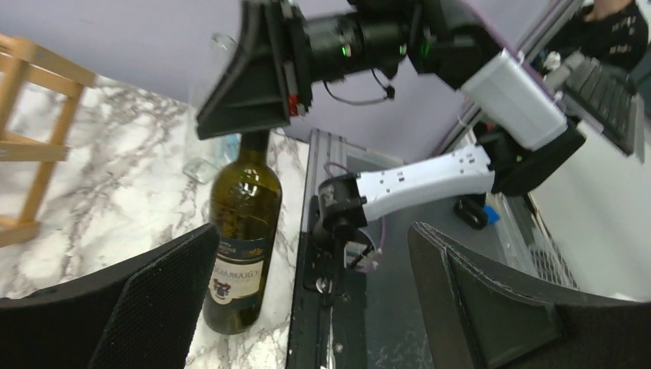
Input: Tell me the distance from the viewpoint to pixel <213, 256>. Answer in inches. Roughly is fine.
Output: 6 inches.
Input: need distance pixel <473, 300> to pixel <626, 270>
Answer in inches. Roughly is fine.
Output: 74 inches.
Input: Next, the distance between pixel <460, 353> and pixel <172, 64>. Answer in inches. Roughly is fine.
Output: 30 inches.
